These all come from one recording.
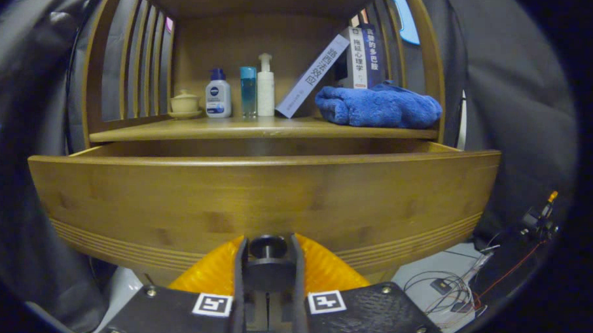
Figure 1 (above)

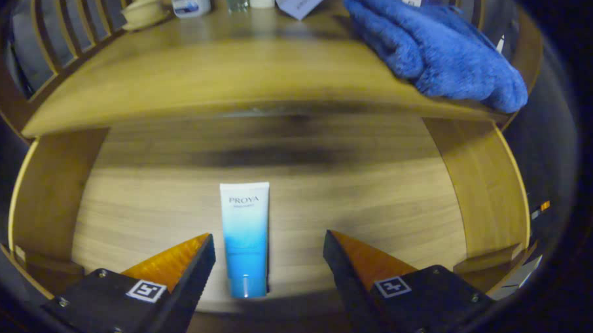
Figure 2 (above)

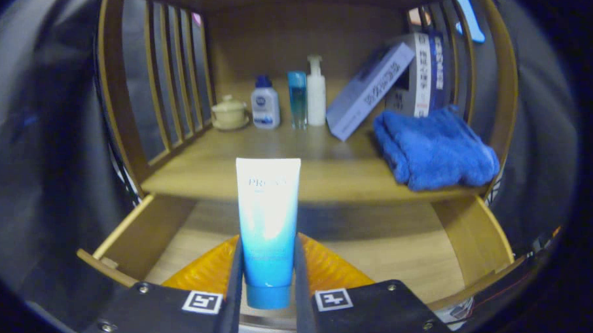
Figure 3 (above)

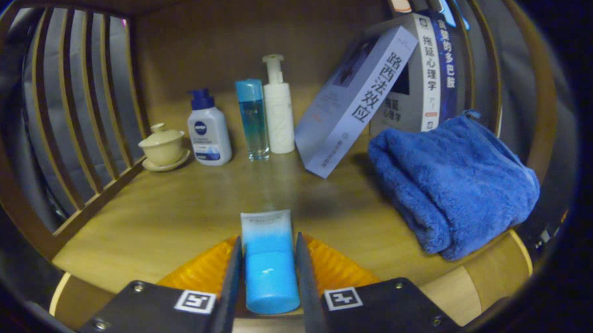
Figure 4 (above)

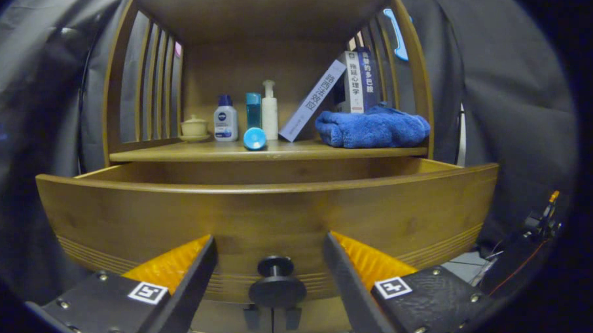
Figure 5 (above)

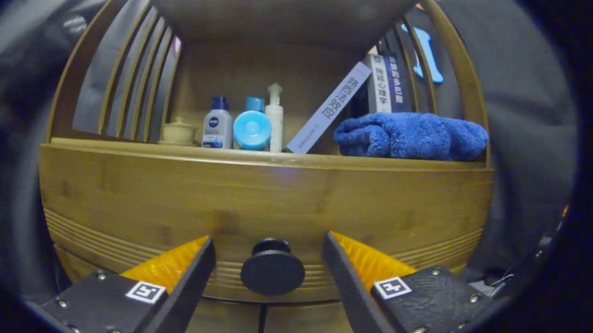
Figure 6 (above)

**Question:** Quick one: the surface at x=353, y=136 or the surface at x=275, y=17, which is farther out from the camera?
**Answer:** the surface at x=275, y=17

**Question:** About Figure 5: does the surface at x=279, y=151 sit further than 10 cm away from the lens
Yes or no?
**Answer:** yes

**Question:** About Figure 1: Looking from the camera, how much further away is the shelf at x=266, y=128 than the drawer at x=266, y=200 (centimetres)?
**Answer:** 10.8 cm

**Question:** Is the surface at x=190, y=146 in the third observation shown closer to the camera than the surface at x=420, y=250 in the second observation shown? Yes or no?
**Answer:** no

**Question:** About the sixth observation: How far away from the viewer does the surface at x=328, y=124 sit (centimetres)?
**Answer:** 36.2 cm

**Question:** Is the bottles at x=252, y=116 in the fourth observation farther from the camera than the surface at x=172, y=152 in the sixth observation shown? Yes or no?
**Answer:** yes

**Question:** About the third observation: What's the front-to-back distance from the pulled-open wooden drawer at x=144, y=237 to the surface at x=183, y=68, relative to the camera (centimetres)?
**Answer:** 12.6 cm

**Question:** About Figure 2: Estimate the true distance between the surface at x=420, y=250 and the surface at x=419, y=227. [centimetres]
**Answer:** 3.4 cm

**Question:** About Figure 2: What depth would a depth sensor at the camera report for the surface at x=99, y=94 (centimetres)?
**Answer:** 12.9 cm

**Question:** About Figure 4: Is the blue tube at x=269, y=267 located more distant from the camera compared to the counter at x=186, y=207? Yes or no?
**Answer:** no

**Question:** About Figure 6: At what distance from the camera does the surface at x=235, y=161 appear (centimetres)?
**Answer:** 14.0 cm

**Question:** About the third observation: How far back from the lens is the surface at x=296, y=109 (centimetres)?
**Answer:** 44.9 cm

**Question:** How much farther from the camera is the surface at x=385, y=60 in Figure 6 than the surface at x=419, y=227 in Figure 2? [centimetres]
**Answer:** 14.0 cm

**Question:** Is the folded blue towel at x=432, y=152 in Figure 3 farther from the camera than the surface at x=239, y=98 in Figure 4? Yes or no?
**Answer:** no

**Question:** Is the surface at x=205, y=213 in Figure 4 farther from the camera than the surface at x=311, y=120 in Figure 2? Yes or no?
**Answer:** no

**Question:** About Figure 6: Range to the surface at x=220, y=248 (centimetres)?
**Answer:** 13.7 cm

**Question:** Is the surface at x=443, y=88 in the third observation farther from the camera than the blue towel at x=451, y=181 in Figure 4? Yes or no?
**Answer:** yes

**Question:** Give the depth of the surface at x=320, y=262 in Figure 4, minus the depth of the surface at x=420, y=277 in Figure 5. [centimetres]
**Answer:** 3.8 cm

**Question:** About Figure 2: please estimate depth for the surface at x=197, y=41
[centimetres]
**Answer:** 18.8 cm

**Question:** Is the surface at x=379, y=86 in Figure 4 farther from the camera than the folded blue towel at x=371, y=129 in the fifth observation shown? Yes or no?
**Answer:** no

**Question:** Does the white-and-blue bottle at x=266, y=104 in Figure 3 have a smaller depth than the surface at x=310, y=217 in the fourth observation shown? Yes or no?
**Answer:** no

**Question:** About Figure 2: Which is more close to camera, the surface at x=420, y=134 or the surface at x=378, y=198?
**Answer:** the surface at x=378, y=198

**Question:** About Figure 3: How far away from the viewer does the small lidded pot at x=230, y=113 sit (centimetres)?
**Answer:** 44.6 cm

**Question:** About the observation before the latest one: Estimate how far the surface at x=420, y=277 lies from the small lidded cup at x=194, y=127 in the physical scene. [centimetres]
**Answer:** 57.3 cm

